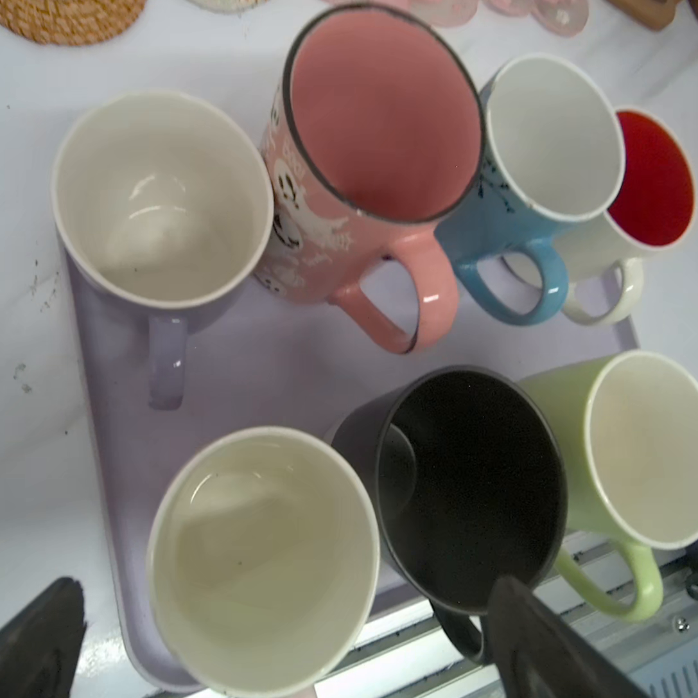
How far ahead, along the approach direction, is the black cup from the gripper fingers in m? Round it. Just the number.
0.13
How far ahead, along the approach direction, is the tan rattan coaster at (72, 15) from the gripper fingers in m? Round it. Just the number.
0.26
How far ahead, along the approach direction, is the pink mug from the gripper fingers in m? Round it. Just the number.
0.16
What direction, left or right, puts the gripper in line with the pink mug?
right
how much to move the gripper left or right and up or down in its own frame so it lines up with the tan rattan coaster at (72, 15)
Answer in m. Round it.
left: 0.13 and up: 0.14
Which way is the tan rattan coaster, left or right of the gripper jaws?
left
